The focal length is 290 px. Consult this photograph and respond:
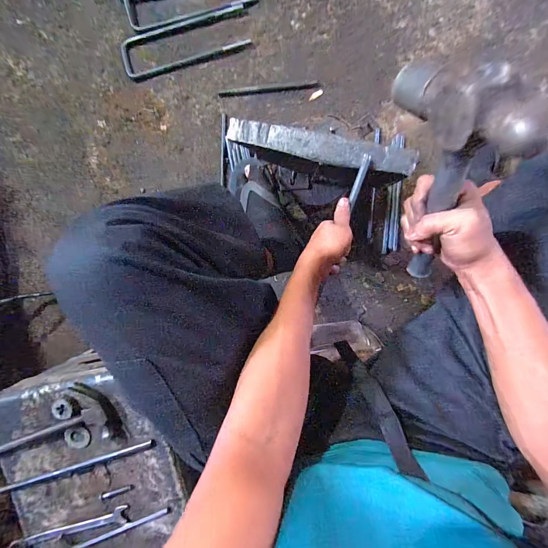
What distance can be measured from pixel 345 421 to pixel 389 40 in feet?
3.10

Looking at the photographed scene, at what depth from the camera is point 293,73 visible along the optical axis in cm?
82.0

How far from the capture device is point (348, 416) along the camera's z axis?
361 millimetres

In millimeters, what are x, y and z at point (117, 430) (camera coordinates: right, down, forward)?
(-268, 268, 505)

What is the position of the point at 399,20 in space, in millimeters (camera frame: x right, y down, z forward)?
(338, -680, 785)

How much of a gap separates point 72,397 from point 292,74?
0.92 m

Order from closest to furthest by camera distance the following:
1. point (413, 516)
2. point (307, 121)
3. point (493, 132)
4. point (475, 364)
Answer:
point (493, 132), point (413, 516), point (475, 364), point (307, 121)

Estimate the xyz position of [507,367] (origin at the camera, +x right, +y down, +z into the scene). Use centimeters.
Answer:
(25.0, 10.0, 31.3)

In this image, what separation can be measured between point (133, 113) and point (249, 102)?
33.9cm

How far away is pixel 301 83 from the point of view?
0.82 metres

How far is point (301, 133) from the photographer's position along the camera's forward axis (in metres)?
0.47

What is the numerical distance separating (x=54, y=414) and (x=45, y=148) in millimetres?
771

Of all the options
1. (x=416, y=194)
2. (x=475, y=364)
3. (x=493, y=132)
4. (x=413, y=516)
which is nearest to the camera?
(x=493, y=132)

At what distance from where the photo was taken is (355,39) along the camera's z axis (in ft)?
2.65

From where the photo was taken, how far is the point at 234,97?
0.82m

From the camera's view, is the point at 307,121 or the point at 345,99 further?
the point at 345,99

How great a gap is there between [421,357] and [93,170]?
0.94 metres

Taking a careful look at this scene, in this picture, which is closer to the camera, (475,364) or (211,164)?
(475,364)

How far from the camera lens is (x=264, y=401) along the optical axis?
277mm

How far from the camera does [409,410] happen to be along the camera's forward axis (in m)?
0.38

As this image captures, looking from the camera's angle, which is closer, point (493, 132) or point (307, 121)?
point (493, 132)

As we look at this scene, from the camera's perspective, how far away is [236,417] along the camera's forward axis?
0.891ft

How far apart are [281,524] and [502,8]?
121.0 centimetres
